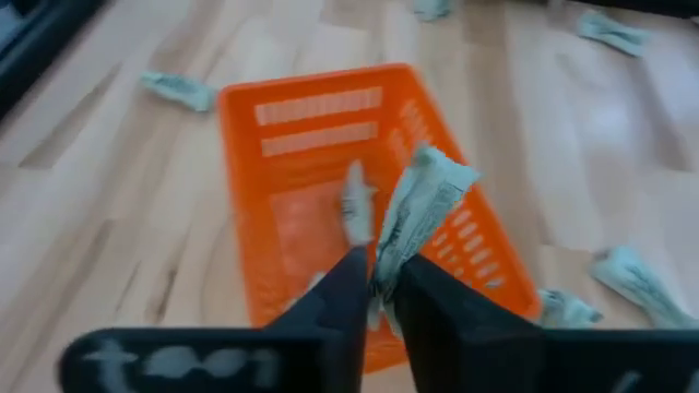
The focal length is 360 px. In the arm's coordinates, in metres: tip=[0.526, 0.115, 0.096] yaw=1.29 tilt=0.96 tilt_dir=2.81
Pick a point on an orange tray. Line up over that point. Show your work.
Orange tray: at (286, 130)
Where the gripper would land: (384, 262)
Gap right in the picture: about -0.047 m
Gap up in the picture: about 0.112 m
Picture right, in the arm's axes = (cos(yaw), sin(yaw)) = (cos(1.29), sin(1.29)) = (0.277, 0.961)
Picture up, in the arm's axes = (-sin(yaw), cos(yaw)) = (-0.961, 0.277)
Move = gap right * picture right + gap up * picture up = -0.047 * (0.277, 0.961) + 0.112 * (-0.961, 0.277) = (-0.121, -0.014) m
Goal = tip + move = (0.526, 0.115) + (-0.121, -0.014) = (0.405, 0.101) m
Length of the move = sqrt((-0.121)^2 + (-0.014)^2) = 0.122 m
Already lined up (within 0.02 m)? 0.122 >= 0.02, so no
